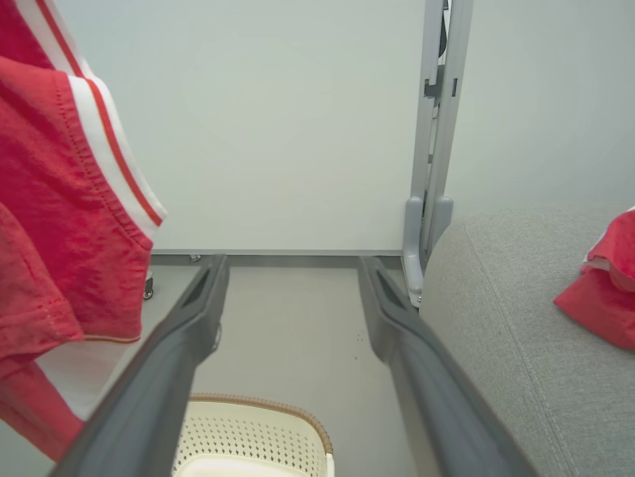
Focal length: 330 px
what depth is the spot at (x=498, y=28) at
about 630 millimeters
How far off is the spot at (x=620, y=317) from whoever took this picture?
about 283 millimeters
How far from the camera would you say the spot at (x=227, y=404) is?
about 481 millimeters
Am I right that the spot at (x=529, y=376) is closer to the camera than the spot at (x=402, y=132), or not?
yep
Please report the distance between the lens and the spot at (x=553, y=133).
about 718 millimeters
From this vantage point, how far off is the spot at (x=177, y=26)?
about 660 millimeters
